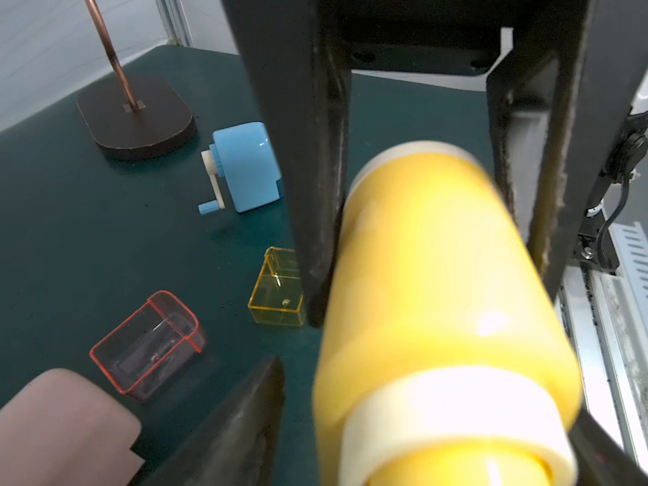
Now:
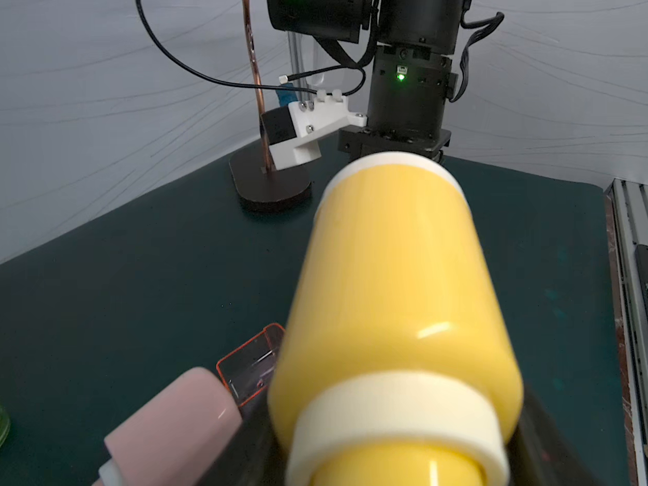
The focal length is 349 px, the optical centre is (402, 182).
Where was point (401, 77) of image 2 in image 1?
moved
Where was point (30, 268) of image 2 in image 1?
out of view
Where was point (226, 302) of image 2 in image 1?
[99, 275]
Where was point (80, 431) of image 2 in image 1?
out of view
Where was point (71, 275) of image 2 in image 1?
out of view
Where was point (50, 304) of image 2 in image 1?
out of view
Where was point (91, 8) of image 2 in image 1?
out of view
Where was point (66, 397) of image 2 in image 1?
out of view
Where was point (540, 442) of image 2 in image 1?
on the gripper
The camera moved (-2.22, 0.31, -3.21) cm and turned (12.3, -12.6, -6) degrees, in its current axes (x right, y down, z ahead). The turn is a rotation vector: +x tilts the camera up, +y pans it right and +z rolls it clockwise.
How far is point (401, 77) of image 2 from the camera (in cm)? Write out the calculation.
Match in image 1: it moved, so can't triangulate
Estimated depth ~ 22.1 cm
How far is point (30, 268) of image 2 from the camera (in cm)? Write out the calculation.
Match in image 1: out of view, so can't triangulate
Estimated depth ~ 42.9 cm
